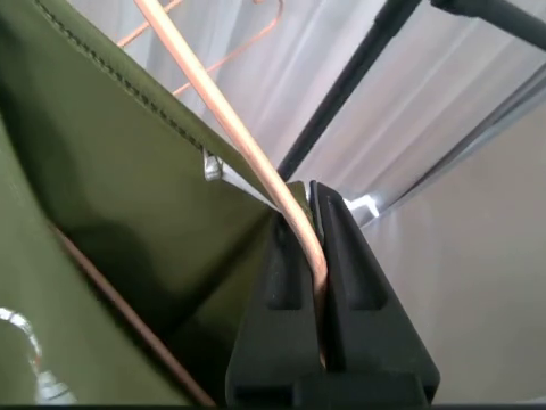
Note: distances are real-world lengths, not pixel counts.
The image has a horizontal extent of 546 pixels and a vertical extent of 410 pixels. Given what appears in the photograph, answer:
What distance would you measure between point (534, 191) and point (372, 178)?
62.0 centimetres

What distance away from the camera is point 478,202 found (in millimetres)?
1284

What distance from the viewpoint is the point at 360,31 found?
0.997 metres

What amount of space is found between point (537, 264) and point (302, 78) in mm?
917

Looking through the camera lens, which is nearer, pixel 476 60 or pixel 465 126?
pixel 476 60

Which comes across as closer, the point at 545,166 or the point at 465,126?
the point at 545,166

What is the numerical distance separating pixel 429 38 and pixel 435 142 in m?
0.525

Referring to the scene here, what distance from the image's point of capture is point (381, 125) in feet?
4.332

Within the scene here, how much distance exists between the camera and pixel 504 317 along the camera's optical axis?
1171mm

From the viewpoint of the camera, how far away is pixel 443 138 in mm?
1450

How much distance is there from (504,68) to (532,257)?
0.610 m

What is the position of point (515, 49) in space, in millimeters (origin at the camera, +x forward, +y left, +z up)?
(1108, -742, 475)

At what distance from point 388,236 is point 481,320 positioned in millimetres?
482

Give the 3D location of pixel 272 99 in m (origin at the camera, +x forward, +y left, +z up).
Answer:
(1.157, 0.002, 0.330)

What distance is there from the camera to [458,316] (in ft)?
4.242

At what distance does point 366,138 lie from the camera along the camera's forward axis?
4.492 ft

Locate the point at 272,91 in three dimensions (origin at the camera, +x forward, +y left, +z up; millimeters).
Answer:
(1131, 2, 347)

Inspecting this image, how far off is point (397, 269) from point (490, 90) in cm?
74.9

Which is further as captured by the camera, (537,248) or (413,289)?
(413,289)

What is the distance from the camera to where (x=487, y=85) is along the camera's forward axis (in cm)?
123.8

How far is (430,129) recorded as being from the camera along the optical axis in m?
1.393
